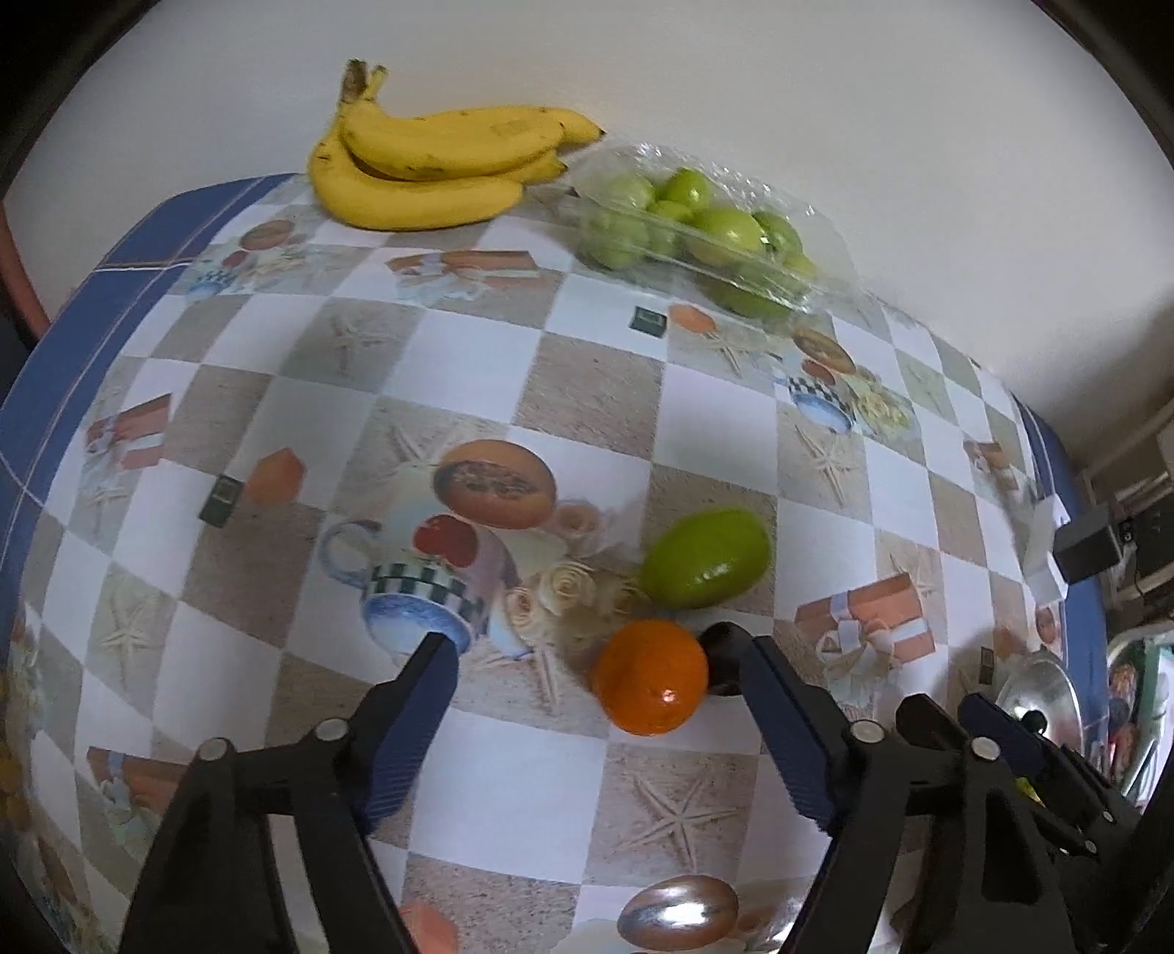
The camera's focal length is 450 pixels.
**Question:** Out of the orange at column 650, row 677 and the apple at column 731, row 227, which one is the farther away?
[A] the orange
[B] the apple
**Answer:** [B]

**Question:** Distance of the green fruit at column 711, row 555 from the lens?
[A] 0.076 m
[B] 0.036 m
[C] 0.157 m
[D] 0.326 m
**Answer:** [C]

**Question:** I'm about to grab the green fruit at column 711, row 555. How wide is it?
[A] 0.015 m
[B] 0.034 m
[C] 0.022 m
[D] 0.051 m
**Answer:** [B]

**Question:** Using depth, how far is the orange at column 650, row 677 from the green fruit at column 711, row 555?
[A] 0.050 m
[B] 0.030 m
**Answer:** [A]

